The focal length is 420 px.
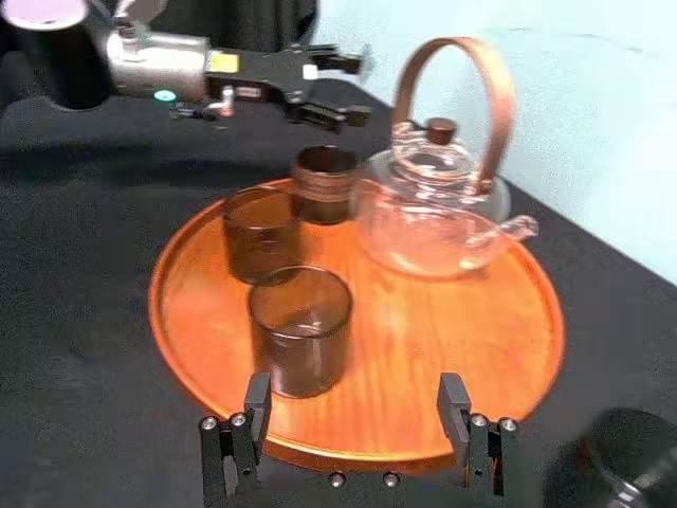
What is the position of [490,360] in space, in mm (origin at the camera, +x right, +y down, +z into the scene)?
(108, 72, 301)

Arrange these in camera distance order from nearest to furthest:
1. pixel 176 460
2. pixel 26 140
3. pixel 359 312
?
1. pixel 176 460
2. pixel 359 312
3. pixel 26 140

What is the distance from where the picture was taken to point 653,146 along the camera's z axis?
393mm

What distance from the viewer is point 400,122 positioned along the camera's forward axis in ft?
1.290

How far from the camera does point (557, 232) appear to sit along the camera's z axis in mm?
452

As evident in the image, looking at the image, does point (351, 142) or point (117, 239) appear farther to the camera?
point (351, 142)

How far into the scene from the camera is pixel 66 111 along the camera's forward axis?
0.639m

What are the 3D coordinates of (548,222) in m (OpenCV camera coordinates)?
(0.234, -0.042, 0.468)

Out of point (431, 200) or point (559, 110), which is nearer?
point (431, 200)

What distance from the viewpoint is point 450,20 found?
595 mm

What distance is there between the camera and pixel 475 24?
0.557 meters

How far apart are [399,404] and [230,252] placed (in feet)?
0.588

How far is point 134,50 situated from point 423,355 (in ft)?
1.123

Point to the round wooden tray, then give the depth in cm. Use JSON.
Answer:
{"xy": [475, 348], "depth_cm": 30.9}

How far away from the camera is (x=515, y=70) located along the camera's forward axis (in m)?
0.514

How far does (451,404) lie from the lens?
163 mm

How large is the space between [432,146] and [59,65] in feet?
1.021

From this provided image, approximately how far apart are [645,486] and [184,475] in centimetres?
25.5
